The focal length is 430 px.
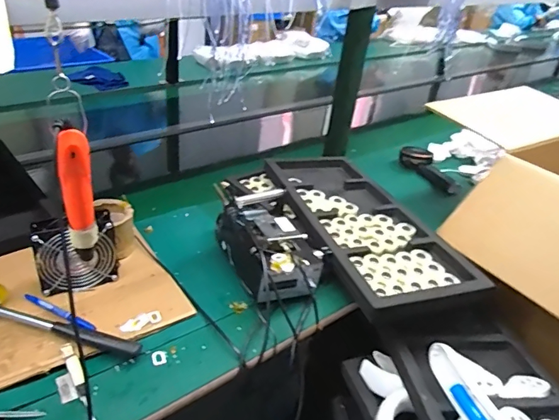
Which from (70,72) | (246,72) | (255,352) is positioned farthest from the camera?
(246,72)

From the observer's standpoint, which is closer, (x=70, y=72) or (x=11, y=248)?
(x=11, y=248)

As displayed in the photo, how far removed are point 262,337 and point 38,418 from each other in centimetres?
30.3

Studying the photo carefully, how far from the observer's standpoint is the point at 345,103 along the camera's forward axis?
3.388ft

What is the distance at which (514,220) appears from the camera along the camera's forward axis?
0.77m

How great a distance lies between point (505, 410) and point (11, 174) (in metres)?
0.97

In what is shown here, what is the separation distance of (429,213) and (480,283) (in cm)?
32.0

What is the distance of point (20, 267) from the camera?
0.70 metres

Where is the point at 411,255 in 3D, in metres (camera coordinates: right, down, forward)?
(0.222, 0.077, 0.776)

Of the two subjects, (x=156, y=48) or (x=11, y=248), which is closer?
(x=11, y=248)

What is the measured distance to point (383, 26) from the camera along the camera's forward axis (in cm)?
251.4

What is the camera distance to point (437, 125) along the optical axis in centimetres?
140.4

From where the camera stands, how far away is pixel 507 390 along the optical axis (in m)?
0.68

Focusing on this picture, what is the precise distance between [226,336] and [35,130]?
1027 millimetres

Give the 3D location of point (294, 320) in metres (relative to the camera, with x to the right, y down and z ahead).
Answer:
(0.020, 0.168, 0.675)

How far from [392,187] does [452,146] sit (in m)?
0.27

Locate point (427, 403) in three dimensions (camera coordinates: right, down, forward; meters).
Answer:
(0.200, 0.264, 0.633)

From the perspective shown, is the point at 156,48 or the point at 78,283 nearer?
the point at 78,283

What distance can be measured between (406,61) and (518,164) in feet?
6.59

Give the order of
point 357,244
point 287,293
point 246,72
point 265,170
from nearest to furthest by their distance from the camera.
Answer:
point 287,293
point 357,244
point 265,170
point 246,72

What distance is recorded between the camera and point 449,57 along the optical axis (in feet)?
8.51

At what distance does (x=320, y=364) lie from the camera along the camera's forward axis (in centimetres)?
106.7

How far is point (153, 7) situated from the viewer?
0.65 m
